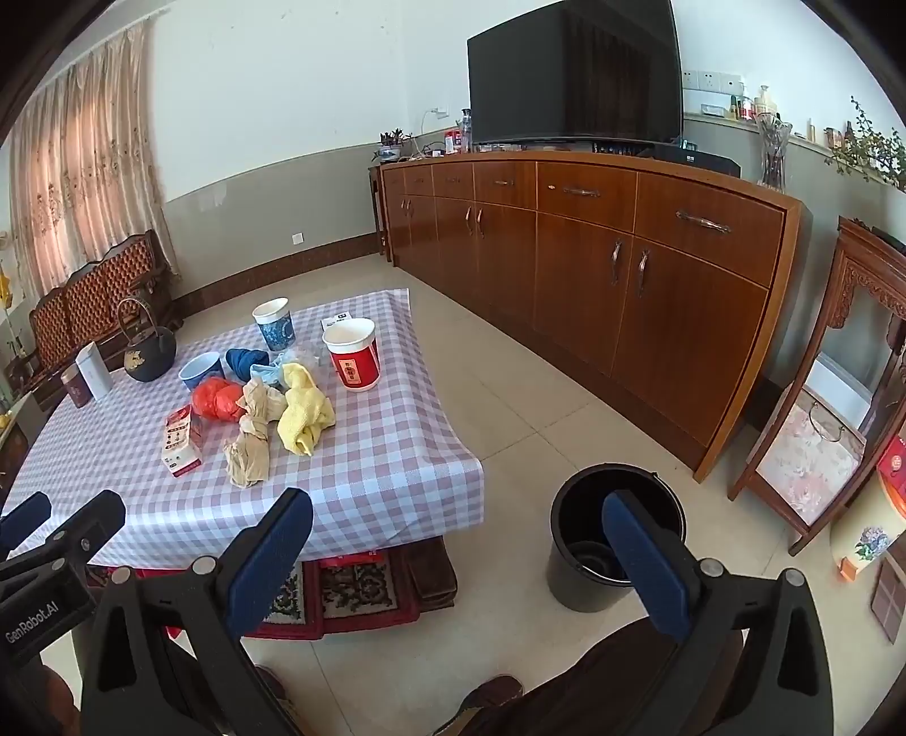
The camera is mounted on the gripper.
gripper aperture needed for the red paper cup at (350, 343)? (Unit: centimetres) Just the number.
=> 5.7
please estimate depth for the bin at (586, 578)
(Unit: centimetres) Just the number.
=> 44.1
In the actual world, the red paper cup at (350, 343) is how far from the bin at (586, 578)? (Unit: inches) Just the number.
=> 18.4
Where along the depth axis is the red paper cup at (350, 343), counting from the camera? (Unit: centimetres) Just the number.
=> 39.3
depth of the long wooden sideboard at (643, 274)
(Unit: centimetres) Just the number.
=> 75.7
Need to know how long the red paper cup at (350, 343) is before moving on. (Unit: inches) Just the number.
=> 3.7
